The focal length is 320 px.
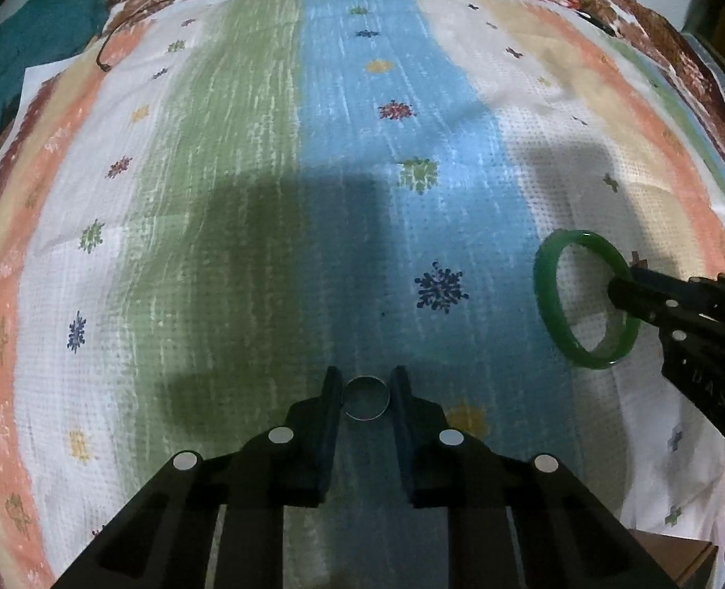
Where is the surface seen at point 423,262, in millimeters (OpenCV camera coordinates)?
(27, -14, 134)

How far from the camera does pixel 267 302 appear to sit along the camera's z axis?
126 mm

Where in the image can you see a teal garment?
(45, 25)

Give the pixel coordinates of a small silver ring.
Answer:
(366, 397)

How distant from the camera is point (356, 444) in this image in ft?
0.363

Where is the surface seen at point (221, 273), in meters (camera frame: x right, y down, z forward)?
(-0.062, -0.010, 0.129)

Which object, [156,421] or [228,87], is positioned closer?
[156,421]

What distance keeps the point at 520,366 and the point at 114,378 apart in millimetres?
186

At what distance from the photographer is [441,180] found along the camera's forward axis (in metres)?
0.147

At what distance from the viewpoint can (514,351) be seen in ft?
0.407

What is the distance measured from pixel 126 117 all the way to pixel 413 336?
0.270 meters

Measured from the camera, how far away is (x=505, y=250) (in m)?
0.137

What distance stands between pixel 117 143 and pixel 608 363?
343mm

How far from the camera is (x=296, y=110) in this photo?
16.5cm

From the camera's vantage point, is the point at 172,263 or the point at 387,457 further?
the point at 172,263

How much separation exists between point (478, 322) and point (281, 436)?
9.2 cm

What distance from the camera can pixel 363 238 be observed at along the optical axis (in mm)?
137

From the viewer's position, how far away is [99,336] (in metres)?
0.115

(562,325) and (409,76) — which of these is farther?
(409,76)
